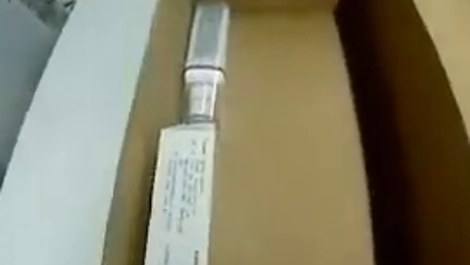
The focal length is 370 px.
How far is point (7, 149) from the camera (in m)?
0.292
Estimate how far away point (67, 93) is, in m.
0.299
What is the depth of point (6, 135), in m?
0.292
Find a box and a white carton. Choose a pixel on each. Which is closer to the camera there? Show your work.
Box: pixel (408, 157), depth ≈ 19.2 cm
White carton: pixel (176, 257), depth ≈ 15.0 cm
Depths: 15.0 < 19.2
Answer: white carton
